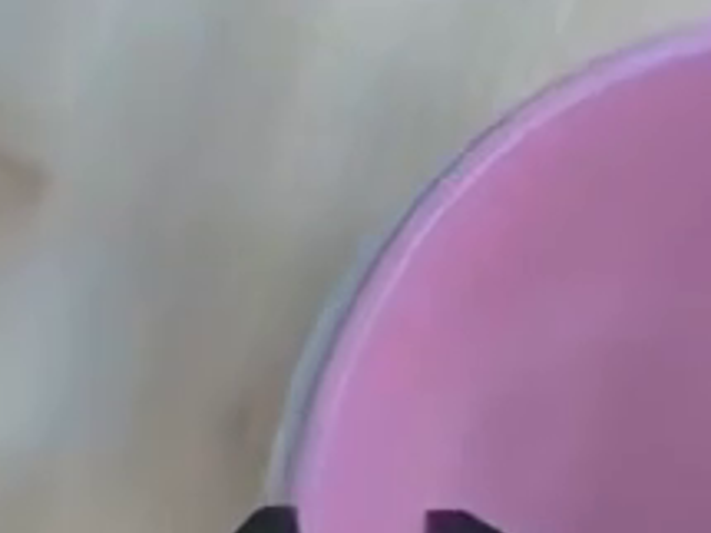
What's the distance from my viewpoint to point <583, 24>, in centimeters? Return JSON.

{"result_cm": 24.3}

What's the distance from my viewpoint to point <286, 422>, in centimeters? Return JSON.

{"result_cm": 21.9}

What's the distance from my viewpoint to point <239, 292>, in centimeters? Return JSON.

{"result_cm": 22.1}

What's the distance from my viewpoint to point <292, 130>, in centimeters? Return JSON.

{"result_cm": 22.7}

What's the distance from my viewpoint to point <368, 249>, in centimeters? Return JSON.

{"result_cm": 22.8}

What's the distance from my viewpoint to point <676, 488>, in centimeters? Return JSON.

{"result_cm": 18.3}

